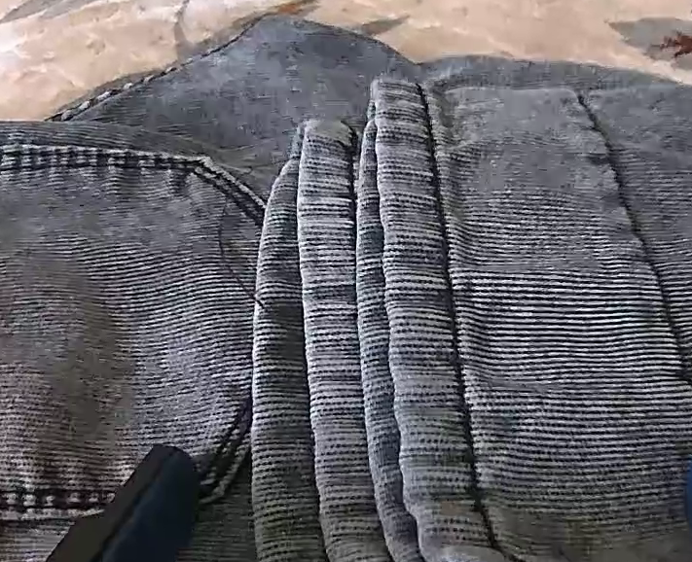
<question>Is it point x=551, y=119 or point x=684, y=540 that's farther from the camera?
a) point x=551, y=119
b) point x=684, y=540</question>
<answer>a) point x=551, y=119</answer>
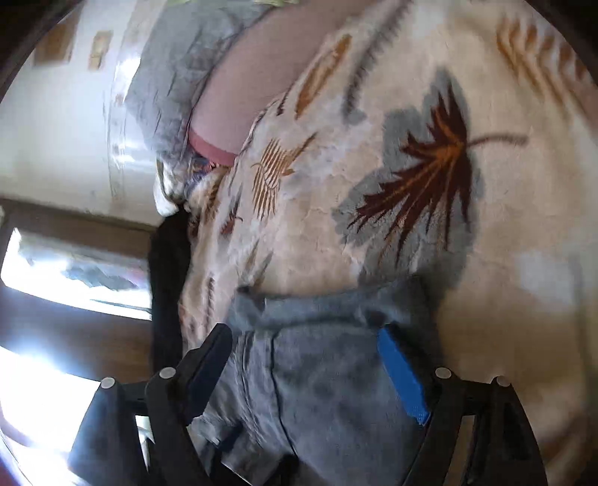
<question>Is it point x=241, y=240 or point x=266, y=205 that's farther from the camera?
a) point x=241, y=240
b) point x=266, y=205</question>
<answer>a) point x=241, y=240</answer>
